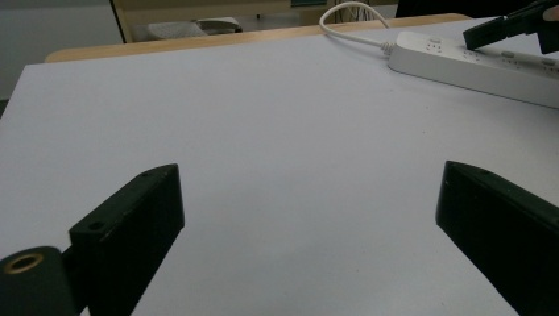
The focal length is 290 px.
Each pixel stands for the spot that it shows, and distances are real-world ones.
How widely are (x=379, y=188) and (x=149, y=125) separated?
0.203 metres

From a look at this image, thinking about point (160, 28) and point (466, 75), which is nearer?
point (466, 75)

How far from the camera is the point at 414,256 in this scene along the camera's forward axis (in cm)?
17.5

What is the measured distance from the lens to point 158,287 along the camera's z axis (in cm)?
15.4

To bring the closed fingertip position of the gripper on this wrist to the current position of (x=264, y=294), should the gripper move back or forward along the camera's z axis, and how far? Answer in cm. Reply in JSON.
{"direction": "forward", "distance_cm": 4.1}

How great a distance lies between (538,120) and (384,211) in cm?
23.3

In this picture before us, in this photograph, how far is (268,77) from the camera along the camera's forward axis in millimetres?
333

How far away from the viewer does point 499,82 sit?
321mm

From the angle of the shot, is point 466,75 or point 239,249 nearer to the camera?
point 239,249

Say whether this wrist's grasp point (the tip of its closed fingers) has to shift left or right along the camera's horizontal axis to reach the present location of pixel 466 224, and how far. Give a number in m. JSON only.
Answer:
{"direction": "right", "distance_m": 0.045}

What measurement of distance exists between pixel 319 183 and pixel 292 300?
8.8 centimetres

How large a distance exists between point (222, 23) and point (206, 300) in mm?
2128

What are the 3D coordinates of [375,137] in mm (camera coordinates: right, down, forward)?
(87, -19, 260)

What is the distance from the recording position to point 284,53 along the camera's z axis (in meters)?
0.383

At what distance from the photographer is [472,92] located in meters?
0.332

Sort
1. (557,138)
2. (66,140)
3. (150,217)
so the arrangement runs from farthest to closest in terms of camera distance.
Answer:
(557,138) > (66,140) > (150,217)

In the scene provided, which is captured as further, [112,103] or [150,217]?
[112,103]

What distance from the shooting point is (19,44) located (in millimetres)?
1079

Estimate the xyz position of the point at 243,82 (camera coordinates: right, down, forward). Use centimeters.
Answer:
(-4.1, -8.5, 32.0)

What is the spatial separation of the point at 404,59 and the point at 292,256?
290mm

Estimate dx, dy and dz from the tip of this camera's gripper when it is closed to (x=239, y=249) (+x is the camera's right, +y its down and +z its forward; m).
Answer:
(-0.034, 0.048, 0.059)

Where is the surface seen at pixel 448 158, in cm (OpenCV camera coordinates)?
(14.5, 0.0, 24.4)

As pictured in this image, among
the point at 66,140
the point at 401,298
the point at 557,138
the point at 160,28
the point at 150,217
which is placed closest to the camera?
the point at 150,217

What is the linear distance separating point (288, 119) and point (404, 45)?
0.188 m

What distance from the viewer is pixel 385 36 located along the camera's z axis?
455mm

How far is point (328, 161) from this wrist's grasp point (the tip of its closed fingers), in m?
0.125

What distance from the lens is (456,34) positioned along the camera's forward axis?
0.481 m
